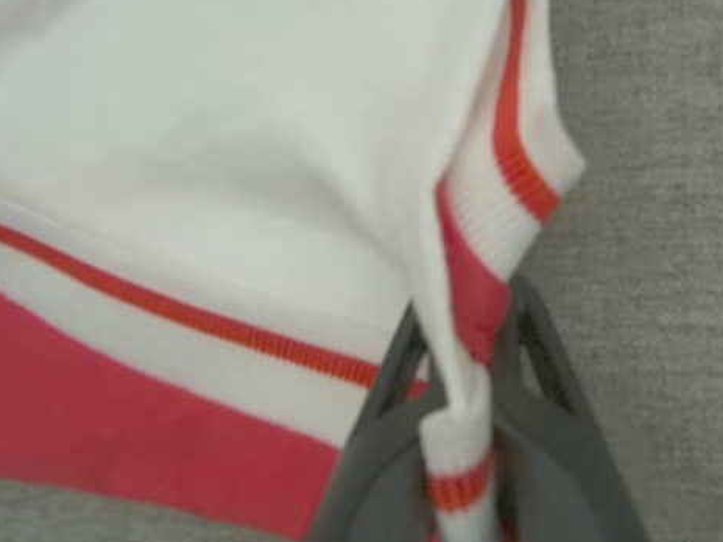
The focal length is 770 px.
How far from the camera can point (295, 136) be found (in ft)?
0.395

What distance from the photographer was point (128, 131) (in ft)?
0.445

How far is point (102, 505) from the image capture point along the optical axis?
13.3 cm

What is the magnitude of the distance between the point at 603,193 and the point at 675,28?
0.030 metres

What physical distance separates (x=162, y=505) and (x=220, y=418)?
0.055 feet

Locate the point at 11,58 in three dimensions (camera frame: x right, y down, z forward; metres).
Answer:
(-0.067, -0.041, 0.153)

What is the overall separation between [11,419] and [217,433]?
40mm

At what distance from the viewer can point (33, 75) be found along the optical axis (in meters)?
0.149

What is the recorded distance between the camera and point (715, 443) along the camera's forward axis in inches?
3.96

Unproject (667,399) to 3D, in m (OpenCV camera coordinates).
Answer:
(0.043, 0.018, 0.104)

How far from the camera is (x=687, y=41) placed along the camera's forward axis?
0.116m

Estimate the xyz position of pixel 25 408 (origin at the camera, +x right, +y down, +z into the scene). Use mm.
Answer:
(-58, 24, 141)

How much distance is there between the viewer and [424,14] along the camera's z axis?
0.396 feet

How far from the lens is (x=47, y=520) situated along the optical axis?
0.446 feet

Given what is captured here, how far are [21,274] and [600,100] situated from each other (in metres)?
0.107

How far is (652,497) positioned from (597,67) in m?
0.067

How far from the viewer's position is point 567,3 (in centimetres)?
12.5
